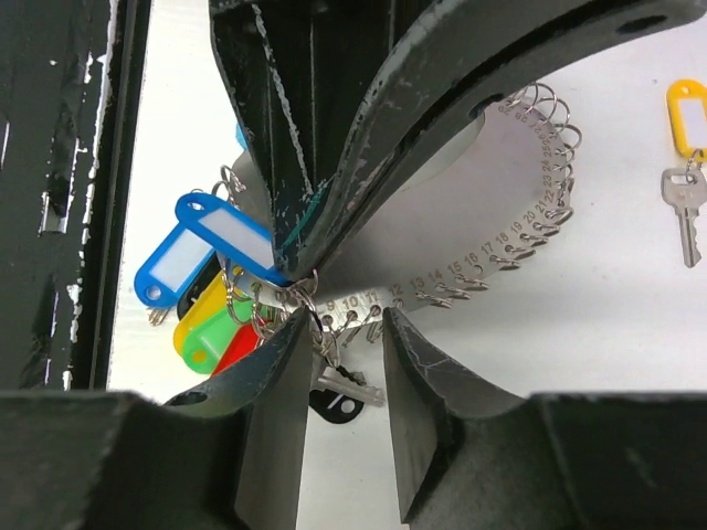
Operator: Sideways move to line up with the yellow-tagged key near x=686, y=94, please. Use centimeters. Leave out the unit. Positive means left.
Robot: -18.6
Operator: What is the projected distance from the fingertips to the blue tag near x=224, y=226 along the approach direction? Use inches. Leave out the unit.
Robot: 0.5
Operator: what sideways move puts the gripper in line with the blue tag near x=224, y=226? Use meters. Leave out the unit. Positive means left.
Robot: 0.038
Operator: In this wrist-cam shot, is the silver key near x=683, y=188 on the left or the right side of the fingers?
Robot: right
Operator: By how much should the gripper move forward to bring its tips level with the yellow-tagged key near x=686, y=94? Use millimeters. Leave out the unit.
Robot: 140
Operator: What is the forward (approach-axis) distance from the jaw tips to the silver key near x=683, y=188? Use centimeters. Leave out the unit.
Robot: 9.3
